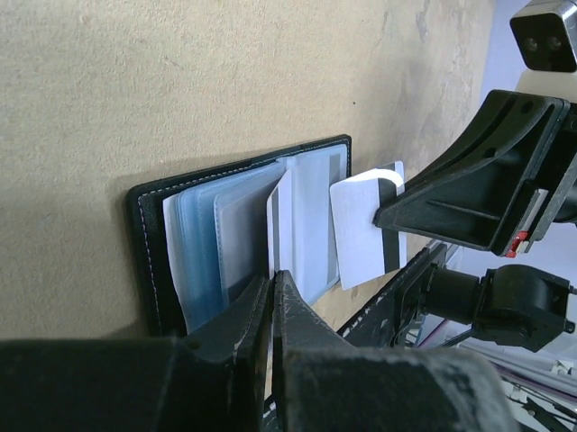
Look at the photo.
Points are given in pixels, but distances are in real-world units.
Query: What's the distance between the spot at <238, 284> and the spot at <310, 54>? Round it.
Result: About 12 cm
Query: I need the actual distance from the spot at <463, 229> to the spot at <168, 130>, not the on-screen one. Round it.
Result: About 20 cm
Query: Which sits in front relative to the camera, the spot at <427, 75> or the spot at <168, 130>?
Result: The spot at <168, 130>
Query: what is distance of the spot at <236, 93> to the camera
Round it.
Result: About 15 cm
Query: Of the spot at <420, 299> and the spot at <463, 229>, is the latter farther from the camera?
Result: No
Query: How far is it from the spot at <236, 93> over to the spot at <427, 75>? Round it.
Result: About 27 cm
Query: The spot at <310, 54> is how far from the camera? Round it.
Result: About 18 cm
